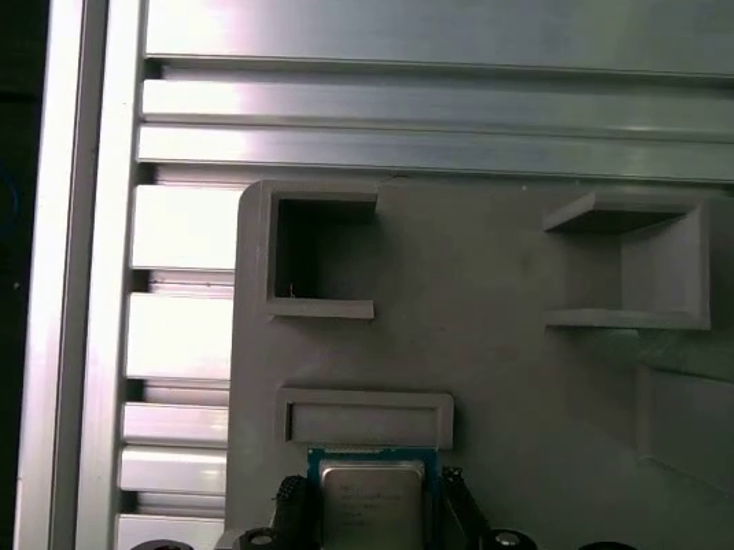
1. Which is further into the scene, the cpu at (372, 517) or the tray at (520, 387)?
the tray
2. Point (376, 423) is how far from the camera in centimetres?
17.7 cm
3. If I'm looking through this camera, how far away is point (313, 192) in centimetres?
15.6 cm
